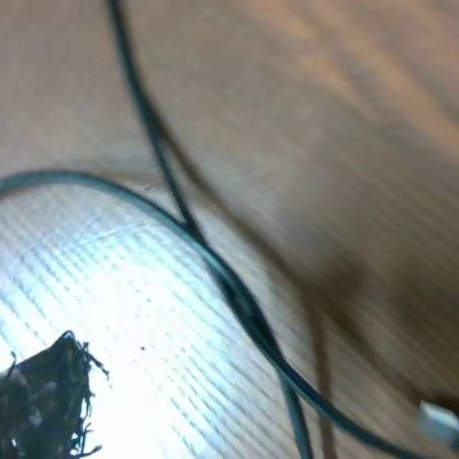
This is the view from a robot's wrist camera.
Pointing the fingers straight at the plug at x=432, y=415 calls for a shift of 5.7 centimeters to the right and 5.9 centimeters down.
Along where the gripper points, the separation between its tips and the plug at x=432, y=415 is 4.2 centimeters.
